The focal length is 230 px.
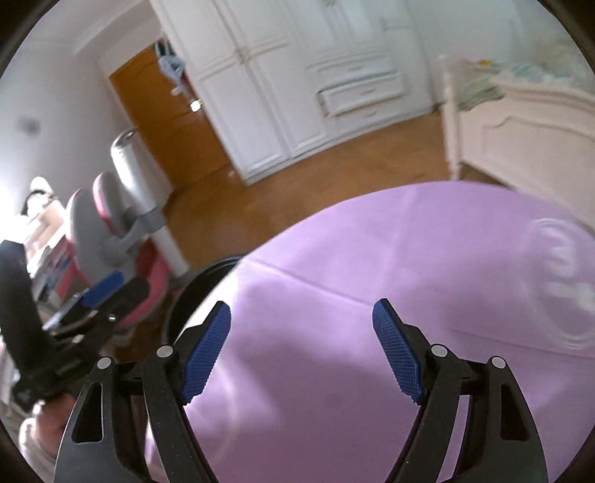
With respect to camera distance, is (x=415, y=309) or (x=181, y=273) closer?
(x=415, y=309)

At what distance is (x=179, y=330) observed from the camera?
43.1cm

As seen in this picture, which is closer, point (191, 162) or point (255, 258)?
point (255, 258)

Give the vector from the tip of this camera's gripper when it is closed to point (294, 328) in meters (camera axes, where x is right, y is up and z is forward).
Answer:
(-0.005, -0.037, 0.072)

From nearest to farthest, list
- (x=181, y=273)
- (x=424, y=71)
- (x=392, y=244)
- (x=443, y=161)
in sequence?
(x=392, y=244), (x=181, y=273), (x=443, y=161), (x=424, y=71)

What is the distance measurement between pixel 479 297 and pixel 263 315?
0.205 meters

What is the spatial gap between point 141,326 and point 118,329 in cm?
21.0

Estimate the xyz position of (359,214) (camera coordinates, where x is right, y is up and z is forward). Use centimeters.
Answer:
(7.3, 4.1, 27.5)

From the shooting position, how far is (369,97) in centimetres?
166.9

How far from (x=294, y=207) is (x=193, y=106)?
7.107 ft

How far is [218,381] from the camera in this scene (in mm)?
178

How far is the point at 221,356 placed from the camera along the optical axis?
19.8cm

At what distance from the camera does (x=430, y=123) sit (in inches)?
66.26

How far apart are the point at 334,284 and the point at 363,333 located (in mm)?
60

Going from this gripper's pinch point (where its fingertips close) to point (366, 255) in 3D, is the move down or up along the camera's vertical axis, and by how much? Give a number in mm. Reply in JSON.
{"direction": "up", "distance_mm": 29}

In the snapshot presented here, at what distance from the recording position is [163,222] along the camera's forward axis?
69.6 centimetres

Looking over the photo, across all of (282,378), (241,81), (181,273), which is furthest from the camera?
(241,81)

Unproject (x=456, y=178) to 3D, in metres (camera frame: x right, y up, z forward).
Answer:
(0.867, 0.384, 1.015)

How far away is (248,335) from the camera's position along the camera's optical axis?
209mm

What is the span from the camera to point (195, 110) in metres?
2.291

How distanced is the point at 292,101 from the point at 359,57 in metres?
0.767

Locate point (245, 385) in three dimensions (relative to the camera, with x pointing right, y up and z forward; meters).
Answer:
(-0.047, -0.120, 0.171)

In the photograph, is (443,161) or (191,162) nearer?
(443,161)

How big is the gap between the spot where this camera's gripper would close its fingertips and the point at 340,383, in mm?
77

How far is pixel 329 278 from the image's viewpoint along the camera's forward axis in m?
0.228

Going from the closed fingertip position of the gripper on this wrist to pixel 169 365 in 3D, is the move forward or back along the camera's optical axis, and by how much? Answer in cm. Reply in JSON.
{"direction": "back", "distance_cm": 6.3}

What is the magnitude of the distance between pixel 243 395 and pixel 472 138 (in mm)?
1248
